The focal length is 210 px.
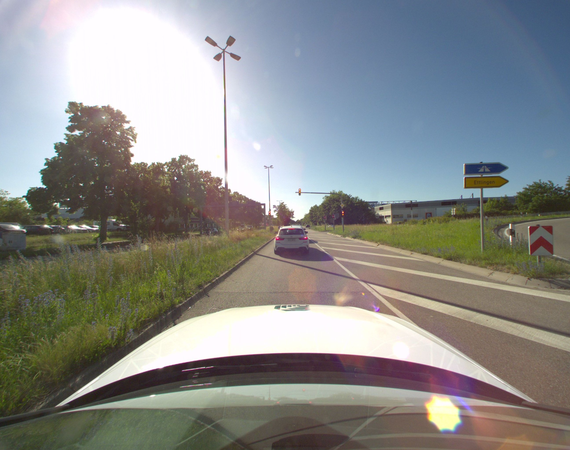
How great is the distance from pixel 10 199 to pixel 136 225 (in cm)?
6951

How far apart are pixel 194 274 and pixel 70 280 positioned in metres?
2.36

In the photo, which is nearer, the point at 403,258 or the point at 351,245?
the point at 403,258

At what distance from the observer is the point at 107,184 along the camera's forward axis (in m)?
26.0

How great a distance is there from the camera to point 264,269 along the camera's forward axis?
7.38 metres

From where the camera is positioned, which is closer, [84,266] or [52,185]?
[84,266]

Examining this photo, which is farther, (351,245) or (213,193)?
(213,193)

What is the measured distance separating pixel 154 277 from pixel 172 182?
1464 inches

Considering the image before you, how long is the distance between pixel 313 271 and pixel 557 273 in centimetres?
600

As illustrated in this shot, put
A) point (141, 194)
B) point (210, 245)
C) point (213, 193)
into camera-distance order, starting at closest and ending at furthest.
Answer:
point (210, 245) < point (141, 194) < point (213, 193)

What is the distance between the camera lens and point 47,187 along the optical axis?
22.7 metres

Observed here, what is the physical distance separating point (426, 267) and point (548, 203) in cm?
6672

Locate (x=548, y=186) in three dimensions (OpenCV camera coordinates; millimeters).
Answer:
(60084, -8477, 49439)

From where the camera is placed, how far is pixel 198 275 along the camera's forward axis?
5347 millimetres

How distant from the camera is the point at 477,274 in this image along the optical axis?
6.22 m

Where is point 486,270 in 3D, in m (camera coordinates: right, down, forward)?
(5.76, 1.35, 6.22)

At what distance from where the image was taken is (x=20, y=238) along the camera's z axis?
1740 centimetres

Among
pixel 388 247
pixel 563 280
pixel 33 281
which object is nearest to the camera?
pixel 33 281

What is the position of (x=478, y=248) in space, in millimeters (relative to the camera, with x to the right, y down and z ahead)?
(7256, 931, 8155)

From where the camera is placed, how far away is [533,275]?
5.22 metres

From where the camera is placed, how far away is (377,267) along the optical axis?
7298 mm

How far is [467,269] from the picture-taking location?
6.80m

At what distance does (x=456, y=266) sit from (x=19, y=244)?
29484 mm
